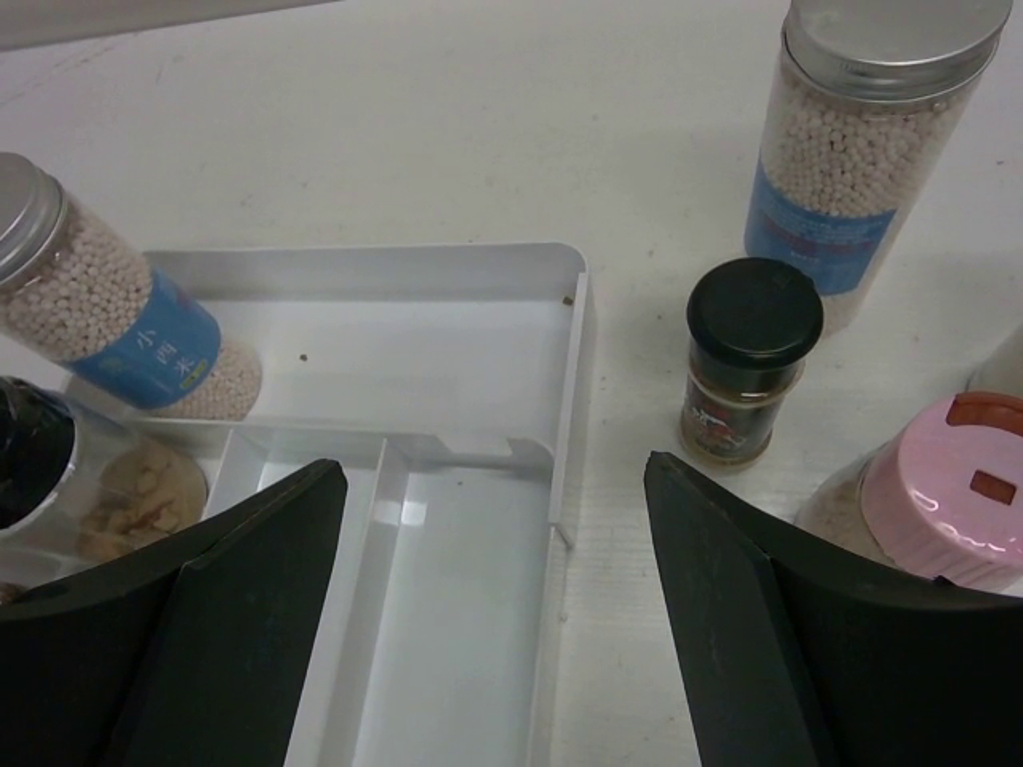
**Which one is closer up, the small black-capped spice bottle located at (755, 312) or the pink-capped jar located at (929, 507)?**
the pink-capped jar

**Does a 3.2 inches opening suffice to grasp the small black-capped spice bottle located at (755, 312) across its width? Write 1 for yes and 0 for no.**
1

